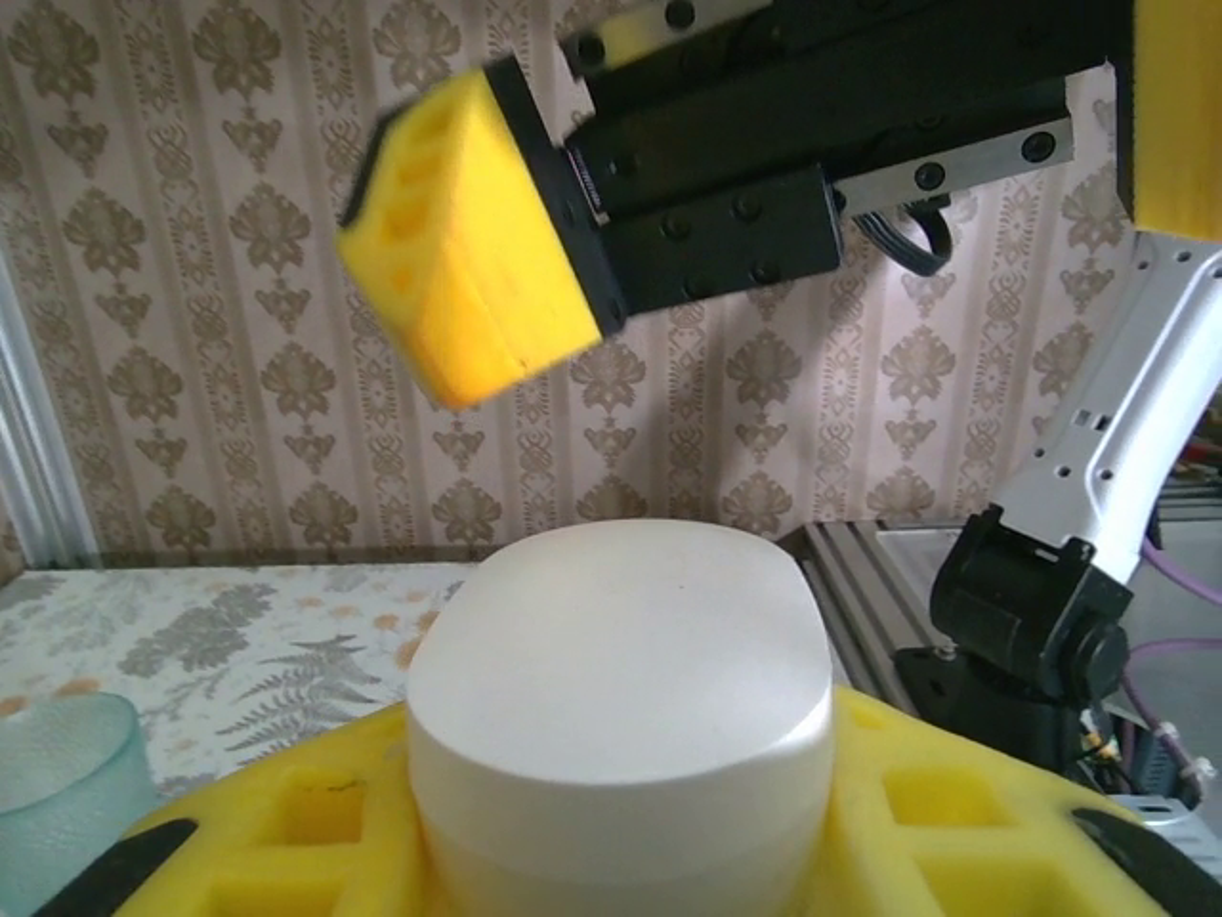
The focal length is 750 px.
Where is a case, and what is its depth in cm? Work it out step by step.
Pixel: (621, 707)
Opposite edges: (409, 718), (833, 718)
Apparent size = 833 - 409 = 424 px
Physical size: about 3.5 cm
Depth = focal length * physical size / apparent size = 750 * 3.5 / 424 = 6.2 cm
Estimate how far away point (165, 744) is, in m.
0.471
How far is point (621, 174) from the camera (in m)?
0.163
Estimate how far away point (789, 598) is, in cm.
7.8
